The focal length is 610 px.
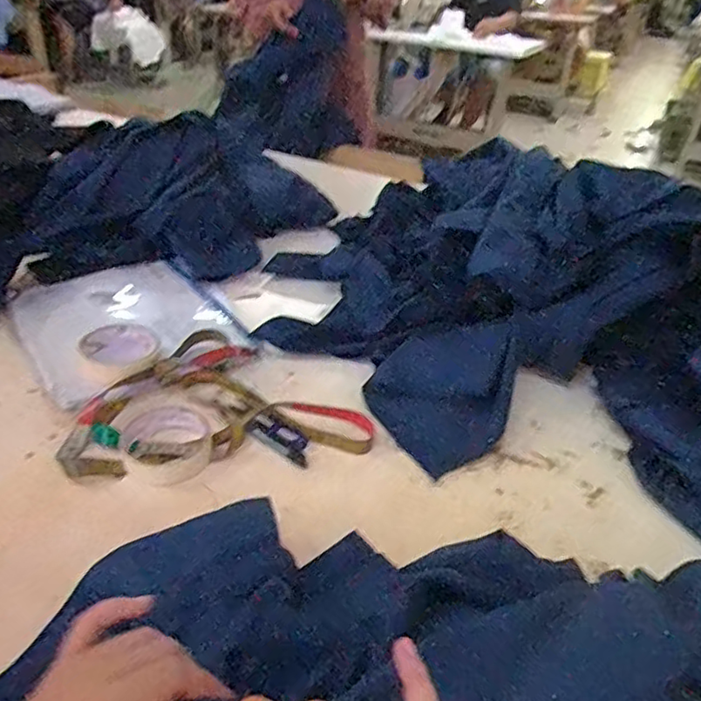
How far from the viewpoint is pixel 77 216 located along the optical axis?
931 millimetres

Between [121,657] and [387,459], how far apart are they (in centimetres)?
33.5

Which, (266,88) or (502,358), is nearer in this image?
(502,358)

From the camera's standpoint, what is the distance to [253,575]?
16.41 inches

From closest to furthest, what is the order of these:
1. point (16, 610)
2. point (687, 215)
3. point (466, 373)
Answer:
point (16, 610) → point (466, 373) → point (687, 215)

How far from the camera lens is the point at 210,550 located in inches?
16.97

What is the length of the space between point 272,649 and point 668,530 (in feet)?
1.225

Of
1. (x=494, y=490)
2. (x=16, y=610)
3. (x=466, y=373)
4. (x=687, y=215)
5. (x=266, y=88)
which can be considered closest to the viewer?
(x=16, y=610)

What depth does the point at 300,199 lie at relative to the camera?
41.13 inches

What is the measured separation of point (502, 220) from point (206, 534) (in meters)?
0.513

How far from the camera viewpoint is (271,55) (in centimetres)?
161.8

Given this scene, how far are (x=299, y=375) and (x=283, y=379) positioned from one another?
0.065ft

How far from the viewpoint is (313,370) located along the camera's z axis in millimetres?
716

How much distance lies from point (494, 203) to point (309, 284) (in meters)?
0.276

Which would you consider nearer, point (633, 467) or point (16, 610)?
point (16, 610)

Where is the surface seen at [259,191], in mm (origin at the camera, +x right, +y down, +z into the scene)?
(-152, -266, 1022)

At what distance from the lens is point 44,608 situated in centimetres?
44.9

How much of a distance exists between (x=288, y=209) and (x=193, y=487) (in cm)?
60.3

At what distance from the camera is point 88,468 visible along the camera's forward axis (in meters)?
0.560

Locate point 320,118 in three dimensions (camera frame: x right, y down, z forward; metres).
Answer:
(-0.086, -0.664, 1.749)

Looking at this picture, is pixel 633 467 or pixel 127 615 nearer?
pixel 127 615

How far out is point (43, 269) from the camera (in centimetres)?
86.4

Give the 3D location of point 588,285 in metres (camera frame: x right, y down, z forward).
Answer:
(0.273, -0.075, 0.703)
